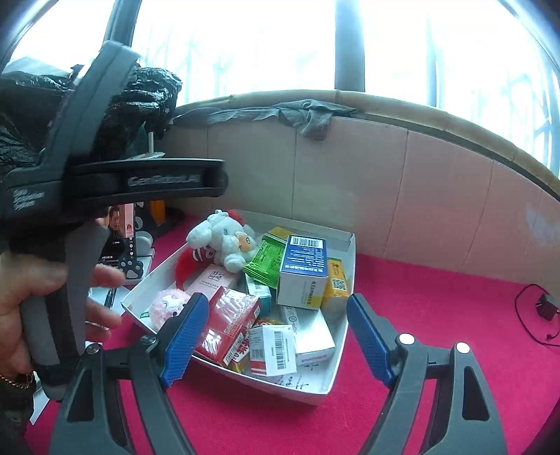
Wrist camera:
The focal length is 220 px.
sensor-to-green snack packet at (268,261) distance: 28.3 cm.
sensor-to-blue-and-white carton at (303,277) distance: 21.4 cm.
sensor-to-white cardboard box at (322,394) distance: 13.7 cm.
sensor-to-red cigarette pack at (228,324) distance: 19.2 cm.
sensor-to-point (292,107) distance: 34.3 cm.
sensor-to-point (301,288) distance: 22.1 cm.
